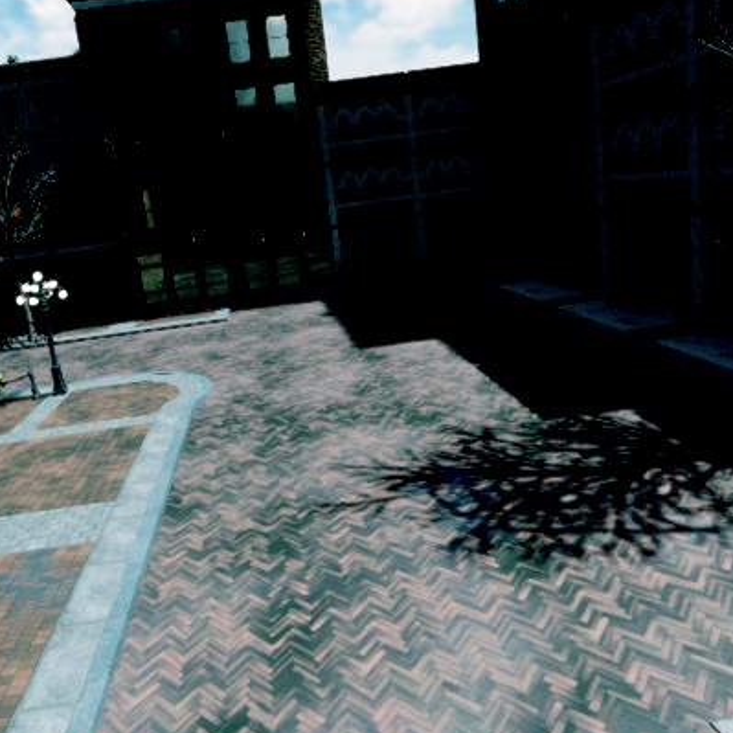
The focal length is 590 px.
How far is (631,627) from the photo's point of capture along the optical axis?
24.0 ft

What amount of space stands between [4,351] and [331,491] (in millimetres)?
20400

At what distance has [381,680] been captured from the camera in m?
6.72

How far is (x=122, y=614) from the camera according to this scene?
7556 millimetres

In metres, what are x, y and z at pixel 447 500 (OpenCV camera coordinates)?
(1.19, 2.05, 10.01)

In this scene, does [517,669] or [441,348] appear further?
[441,348]

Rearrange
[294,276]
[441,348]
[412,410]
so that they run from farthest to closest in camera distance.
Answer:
1. [294,276]
2. [441,348]
3. [412,410]

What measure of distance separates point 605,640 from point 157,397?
483 inches

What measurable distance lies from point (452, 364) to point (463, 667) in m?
10.4

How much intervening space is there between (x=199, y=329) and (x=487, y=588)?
18.8 metres

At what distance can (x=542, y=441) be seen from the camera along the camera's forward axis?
38.6 ft

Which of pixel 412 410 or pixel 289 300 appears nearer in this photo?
pixel 412 410

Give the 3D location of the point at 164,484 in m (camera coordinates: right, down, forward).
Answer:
(-3.78, 2.14, 10.82)

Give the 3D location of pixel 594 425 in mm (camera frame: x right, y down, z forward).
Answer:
(4237, 1011, 12299)

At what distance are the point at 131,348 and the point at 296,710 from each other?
60.6 feet

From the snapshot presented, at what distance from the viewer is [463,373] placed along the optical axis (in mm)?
15826

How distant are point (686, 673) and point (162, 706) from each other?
5.25 m

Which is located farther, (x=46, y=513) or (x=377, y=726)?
(x=46, y=513)

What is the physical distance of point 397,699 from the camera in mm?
6496

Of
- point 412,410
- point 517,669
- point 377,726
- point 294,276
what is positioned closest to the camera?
point 377,726

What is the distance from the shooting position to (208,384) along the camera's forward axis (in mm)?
16637

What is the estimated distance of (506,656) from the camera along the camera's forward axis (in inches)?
275

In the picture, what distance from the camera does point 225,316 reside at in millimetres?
25616
